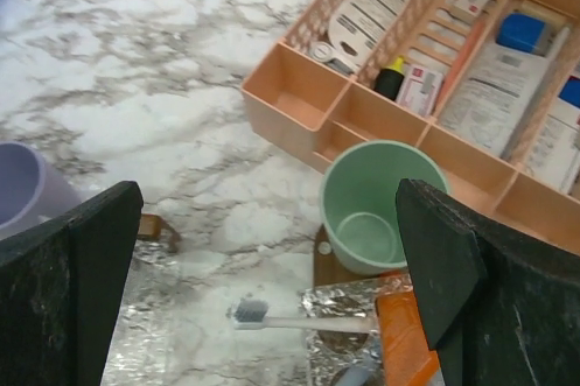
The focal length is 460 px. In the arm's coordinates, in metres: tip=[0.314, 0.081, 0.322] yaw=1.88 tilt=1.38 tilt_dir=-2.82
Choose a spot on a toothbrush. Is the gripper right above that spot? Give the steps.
Toothbrush: pixel (305, 320)
Where the gripper would land: (300, 310)
Gap right in the picture: about 0.006 m
Gap up in the picture: about -0.021 m
Picture right, in the arm's axes = (cos(yaw), sin(yaw)) = (cos(1.88), sin(1.88)) = (-0.304, 0.953)
Picture up, in the arm's axes = (-sin(yaw), cos(yaw)) = (-0.953, -0.304)
Move = gap right * picture right + gap up * picture up = 0.006 * (-0.304, 0.953) + (-0.021) * (-0.953, -0.304) = (0.018, 0.012) m
Target = tip + move = (0.314, 0.081) + (0.018, 0.012) = (0.332, 0.093) m
Length of the move = sqrt(0.018^2 + 0.012^2) = 0.022 m
Lined up (within 0.02 m)? 0.022 >= 0.02, so no
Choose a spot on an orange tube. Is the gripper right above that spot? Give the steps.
Orange tube: pixel (404, 355)
Where the gripper would land: (300, 310)
Gap right in the picture: about 0.066 m
Gap up in the picture: about -0.044 m
Picture right, in the arm's axes = (cos(yaw), sin(yaw)) = (cos(1.88), sin(1.88)) = (-0.304, 0.953)
Picture up, in the arm's axes = (-sin(yaw), cos(yaw)) = (-0.953, -0.304)
Move = gap right * picture right + gap up * picture up = 0.066 * (-0.304, 0.953) + (-0.044) * (-0.953, -0.304) = (0.022, 0.076) m
Target = tip + move = (0.314, 0.081) + (0.022, 0.076) = (0.336, 0.157) m
Length of the move = sqrt(0.022^2 + 0.076^2) = 0.079 m
Lined up (within 0.02 m)? 0.079 >= 0.02, so no
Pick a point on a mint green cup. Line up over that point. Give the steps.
Mint green cup: pixel (379, 220)
Where the gripper would land: (300, 310)
Gap right in the picture: about 0.076 m
Gap up in the picture: about 0.072 m
Picture right, in the arm's axes = (cos(yaw), sin(yaw)) = (cos(1.88), sin(1.88)) = (-0.304, 0.953)
Picture up, in the arm's axes = (-sin(yaw), cos(yaw)) = (-0.953, -0.304)
Move = gap right * picture right + gap up * picture up = 0.076 * (-0.304, 0.953) + 0.072 * (-0.953, -0.304) = (-0.092, 0.051) m
Target = tip + move = (0.314, 0.081) + (-0.092, 0.051) = (0.222, 0.132) m
Length of the move = sqrt((-0.092)^2 + 0.051^2) = 0.105 m
Lined up before the move (within 0.02 m)? 0.105 >= 0.02, so no
